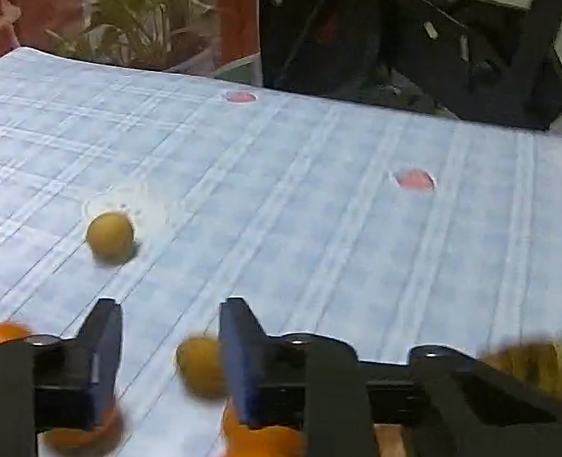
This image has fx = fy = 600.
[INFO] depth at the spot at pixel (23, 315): 311 mm
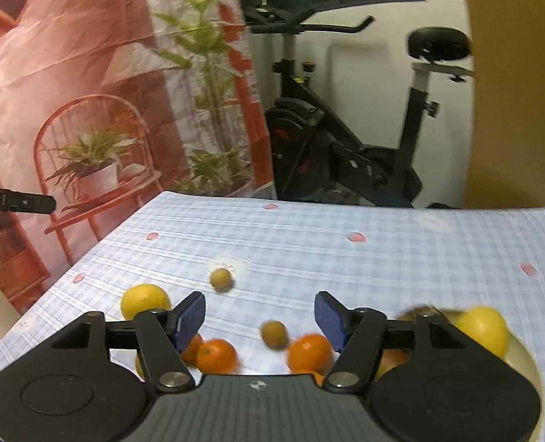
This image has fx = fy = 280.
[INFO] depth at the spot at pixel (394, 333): 85 mm
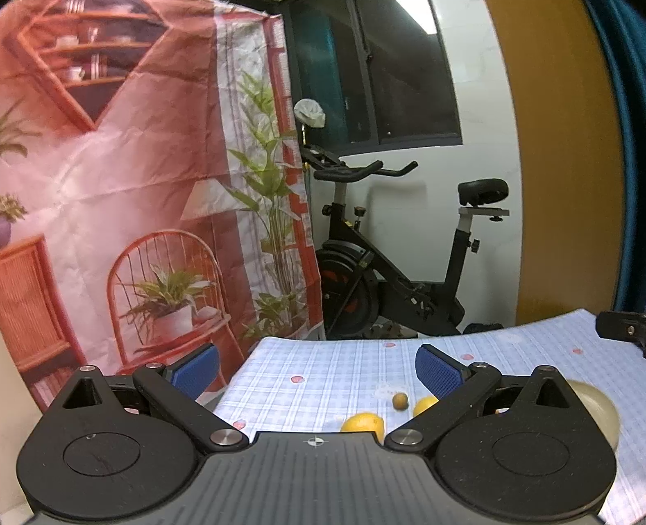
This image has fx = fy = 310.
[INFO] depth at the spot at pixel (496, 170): 1191 mm
